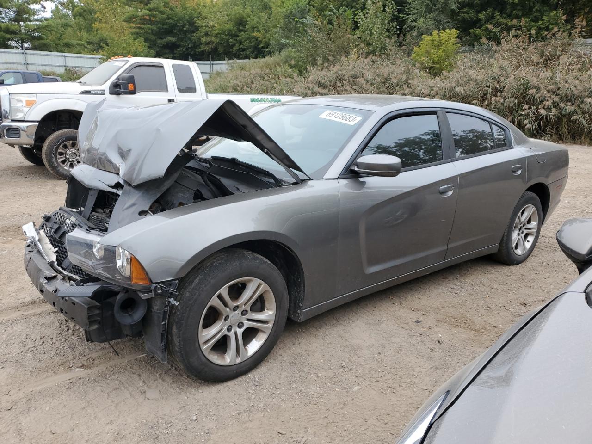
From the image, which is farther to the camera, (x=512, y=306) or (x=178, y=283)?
(x=512, y=306)

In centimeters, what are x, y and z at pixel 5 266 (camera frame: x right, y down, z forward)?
(-269, 41, 459)

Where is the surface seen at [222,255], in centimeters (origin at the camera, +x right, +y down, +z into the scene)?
(-41, 19, 278)

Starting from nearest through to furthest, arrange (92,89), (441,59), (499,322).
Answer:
(499,322) → (92,89) → (441,59)

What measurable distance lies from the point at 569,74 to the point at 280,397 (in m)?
13.5

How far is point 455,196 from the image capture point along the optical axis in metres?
3.95

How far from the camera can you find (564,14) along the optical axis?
24906mm

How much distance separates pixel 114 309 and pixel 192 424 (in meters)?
0.72

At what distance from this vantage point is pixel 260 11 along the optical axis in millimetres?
40406

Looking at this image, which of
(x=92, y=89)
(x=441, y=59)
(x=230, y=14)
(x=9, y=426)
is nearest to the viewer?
(x=9, y=426)

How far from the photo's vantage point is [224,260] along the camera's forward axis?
276cm

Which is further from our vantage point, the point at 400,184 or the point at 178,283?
the point at 400,184

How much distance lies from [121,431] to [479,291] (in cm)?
313

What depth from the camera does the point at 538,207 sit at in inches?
195

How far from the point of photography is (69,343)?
329cm

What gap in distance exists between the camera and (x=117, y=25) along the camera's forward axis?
48531 millimetres

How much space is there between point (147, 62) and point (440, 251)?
7328mm

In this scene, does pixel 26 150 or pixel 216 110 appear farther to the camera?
pixel 26 150

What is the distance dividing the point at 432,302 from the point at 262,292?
174 centimetres

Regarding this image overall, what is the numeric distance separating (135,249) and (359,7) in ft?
90.7

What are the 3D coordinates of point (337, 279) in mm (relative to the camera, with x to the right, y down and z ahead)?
(278, 387, 3330)

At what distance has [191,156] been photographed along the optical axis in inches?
123

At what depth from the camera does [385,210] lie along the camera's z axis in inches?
137
